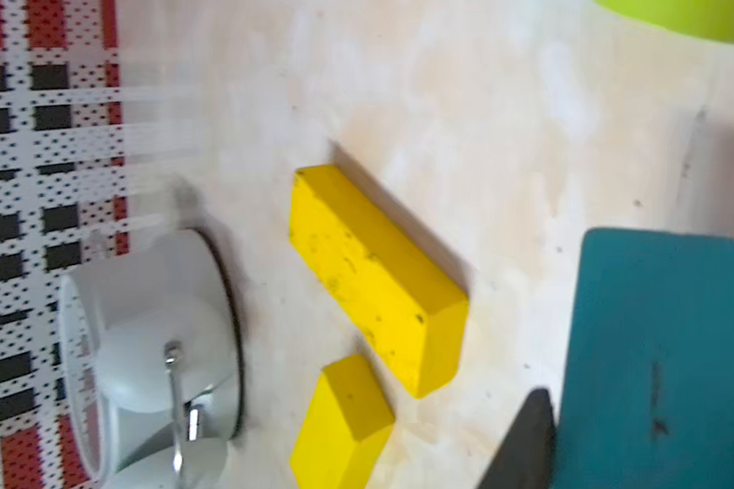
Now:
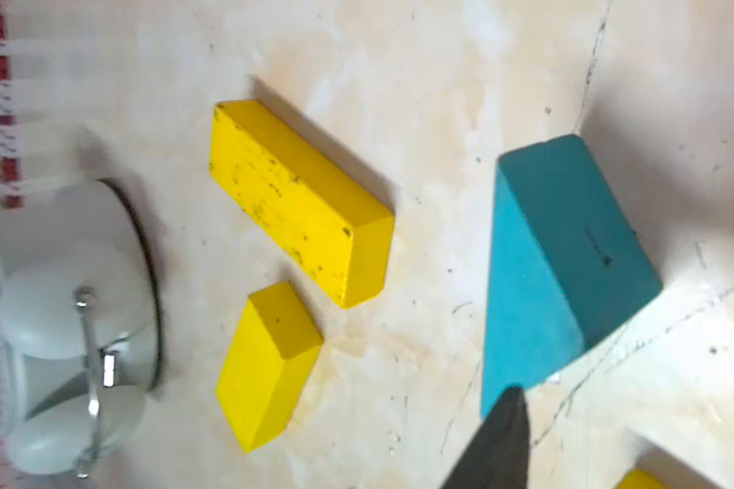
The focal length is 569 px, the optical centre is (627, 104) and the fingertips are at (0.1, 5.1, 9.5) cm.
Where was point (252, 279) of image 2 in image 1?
[327, 346]
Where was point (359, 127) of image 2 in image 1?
[434, 202]
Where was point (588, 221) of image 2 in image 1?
[663, 353]
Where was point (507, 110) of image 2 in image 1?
[591, 198]
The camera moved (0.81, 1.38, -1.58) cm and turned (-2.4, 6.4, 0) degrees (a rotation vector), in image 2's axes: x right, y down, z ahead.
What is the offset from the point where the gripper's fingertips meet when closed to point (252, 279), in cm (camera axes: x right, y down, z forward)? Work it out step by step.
Match in image 1: (327, 346)
Lens distortion: small, but non-square pixels can throw off triangulation
Estimated depth ≈ 24.0 cm
Right of the camera ≈ -15.9 cm
Down from the camera ≈ 6.9 cm
Offset = (right, down, depth) - fingertips = (-15.9, 6.9, 24.0) - (0.1, 5.1, 9.5) = (-16.0, 1.8, 14.5) cm
Between the fingers? no
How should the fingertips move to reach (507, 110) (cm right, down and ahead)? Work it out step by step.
Match in image 1: (591, 198)
Lens distortion: small, but non-square pixels can throw off triangulation
Estimated depth ≈ 15.2 cm
Right of the camera = (x - centre x) · depth / focal length = (507 - 627) · 15.2 / 569 = -3.2 cm
Down from the camera = (y - centre y) · depth / focal length = (110 - 104) · 15.2 / 569 = 0.2 cm
Offset = (right, down, depth) - fingertips = (-3.2, 0.2, 15.2) - (0.1, 5.1, 9.5) = (-3.3, -4.9, 5.7) cm
Between the fingers? no
